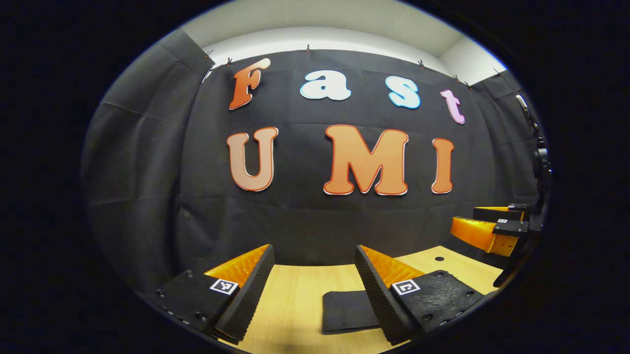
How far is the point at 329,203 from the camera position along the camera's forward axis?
0.558m

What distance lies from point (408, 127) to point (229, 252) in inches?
39.41

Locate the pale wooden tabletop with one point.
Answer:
(295, 300)

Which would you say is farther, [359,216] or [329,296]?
[359,216]

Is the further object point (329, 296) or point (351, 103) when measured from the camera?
point (351, 103)

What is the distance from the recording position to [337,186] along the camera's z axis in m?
0.546

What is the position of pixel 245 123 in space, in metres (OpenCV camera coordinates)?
(-0.287, -0.270, 0.561)

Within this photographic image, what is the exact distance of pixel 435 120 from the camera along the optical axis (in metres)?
0.482

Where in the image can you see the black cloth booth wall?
(147, 197)

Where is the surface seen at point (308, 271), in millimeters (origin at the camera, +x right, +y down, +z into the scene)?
(-25, 404, 527)

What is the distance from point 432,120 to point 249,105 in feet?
2.563

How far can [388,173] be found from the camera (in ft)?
1.726

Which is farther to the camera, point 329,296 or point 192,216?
point 192,216

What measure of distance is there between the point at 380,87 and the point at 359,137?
273 mm

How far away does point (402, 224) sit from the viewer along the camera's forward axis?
54.1 centimetres

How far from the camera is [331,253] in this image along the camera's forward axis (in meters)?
0.573

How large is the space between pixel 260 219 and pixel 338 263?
0.384 meters

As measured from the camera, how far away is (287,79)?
20.77 inches

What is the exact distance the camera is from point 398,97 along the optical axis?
0.487 meters
